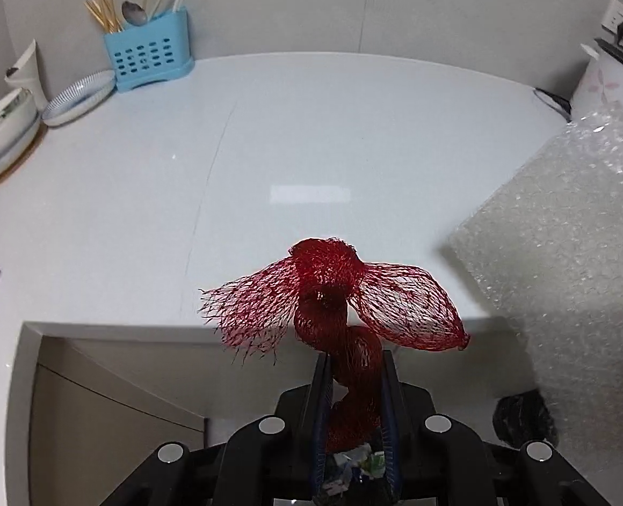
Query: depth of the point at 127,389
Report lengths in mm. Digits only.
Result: 494
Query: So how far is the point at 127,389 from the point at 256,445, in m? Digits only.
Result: 0.570
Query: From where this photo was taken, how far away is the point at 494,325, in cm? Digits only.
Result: 25.8
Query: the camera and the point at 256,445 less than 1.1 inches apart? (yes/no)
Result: No
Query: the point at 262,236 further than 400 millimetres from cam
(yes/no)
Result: No
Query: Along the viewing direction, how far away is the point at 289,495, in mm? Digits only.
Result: 59
